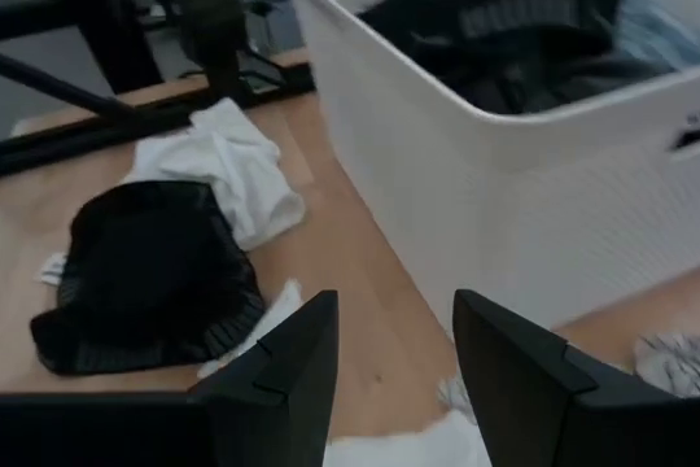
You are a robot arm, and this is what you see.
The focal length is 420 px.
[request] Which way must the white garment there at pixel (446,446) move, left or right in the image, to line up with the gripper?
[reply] left
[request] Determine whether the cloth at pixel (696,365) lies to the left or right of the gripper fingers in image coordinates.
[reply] right
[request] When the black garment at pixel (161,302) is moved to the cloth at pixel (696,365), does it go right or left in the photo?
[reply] right
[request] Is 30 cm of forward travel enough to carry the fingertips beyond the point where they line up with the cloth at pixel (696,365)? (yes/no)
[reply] yes
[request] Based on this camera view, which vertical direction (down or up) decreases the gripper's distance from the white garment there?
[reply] down
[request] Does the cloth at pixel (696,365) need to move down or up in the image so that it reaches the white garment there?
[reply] down
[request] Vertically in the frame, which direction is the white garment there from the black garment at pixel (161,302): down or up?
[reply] down
